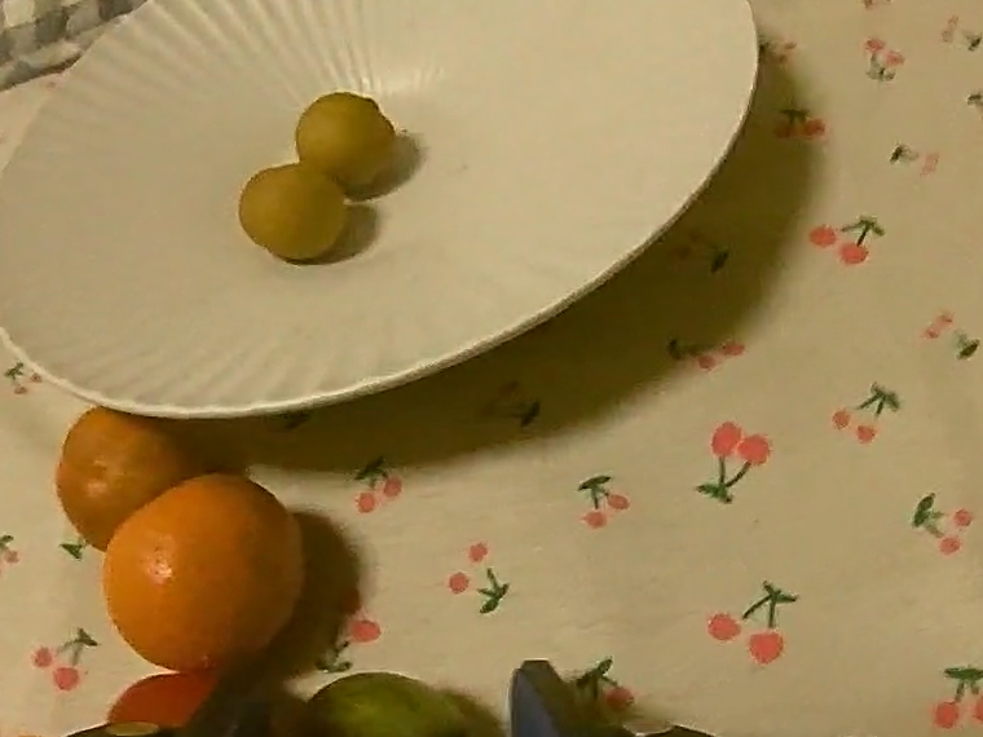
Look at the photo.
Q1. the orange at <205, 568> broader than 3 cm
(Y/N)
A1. Y

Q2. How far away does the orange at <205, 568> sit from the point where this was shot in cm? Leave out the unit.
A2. 17.8

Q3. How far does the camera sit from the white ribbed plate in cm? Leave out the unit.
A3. 25.3

